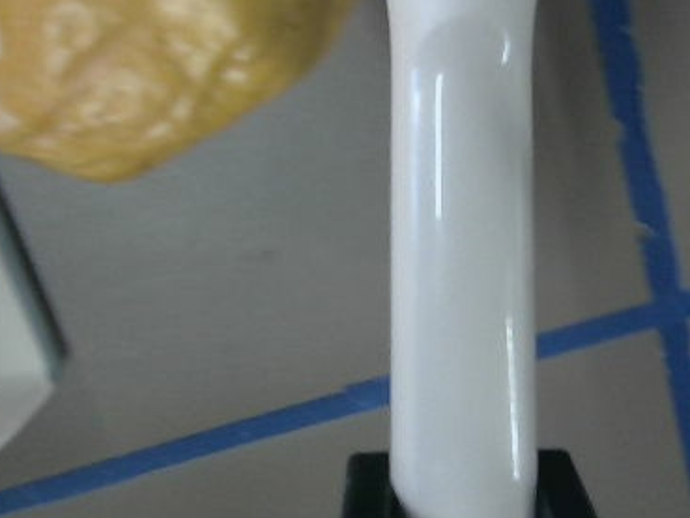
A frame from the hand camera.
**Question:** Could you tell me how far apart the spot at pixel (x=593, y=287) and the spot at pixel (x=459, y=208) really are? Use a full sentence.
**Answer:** The distance separating the spot at pixel (x=593, y=287) and the spot at pixel (x=459, y=208) is roughly 5.3 inches.

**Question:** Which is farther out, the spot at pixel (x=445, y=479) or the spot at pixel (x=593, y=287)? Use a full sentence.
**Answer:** In terms of distance to the camera, between the spot at pixel (x=445, y=479) and the spot at pixel (x=593, y=287) the larger belongs to the spot at pixel (x=593, y=287).

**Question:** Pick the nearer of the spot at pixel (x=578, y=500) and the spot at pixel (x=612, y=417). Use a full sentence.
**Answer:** Out of the spot at pixel (x=578, y=500) and the spot at pixel (x=612, y=417), closest to the camera is the spot at pixel (x=578, y=500).

